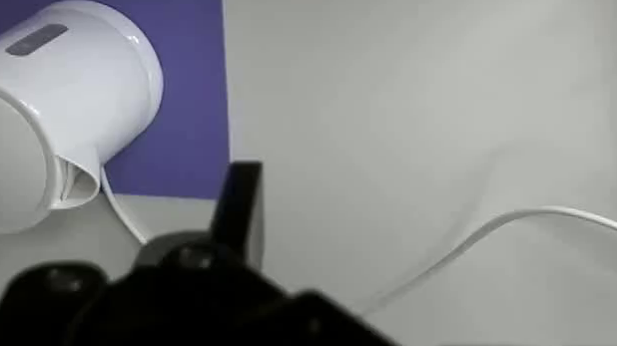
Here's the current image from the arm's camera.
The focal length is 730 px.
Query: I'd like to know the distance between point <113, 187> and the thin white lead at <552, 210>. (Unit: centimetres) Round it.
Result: 41 centimetres
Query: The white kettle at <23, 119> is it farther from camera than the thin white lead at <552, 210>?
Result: no
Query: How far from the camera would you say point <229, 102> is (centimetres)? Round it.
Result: 65 centimetres
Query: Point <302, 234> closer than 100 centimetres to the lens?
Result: yes
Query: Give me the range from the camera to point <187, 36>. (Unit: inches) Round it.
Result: 25 inches
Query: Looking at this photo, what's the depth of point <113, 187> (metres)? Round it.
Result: 0.71 metres
